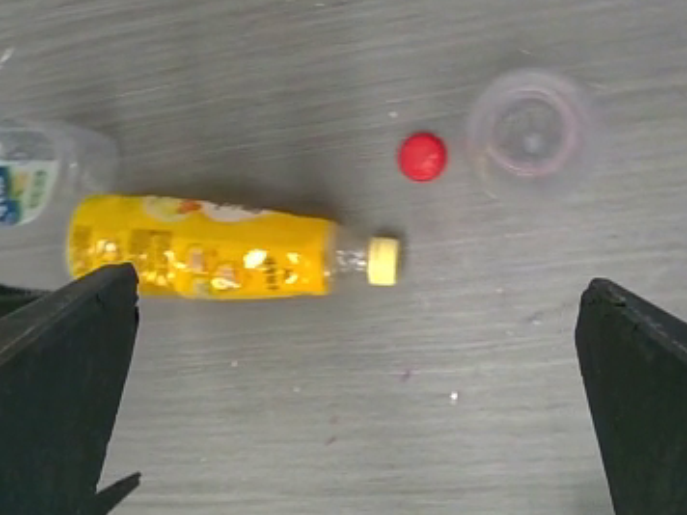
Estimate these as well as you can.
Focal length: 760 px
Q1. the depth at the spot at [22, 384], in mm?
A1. Depth: 104 mm.

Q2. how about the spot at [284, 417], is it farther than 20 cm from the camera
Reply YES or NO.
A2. YES

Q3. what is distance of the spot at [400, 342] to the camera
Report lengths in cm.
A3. About 52.0 cm from the camera.

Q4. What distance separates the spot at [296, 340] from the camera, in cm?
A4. Close to 53.9 cm.

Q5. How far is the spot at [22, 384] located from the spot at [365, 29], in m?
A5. Estimated: 0.433 m.

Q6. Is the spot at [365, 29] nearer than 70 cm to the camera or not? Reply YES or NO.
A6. YES

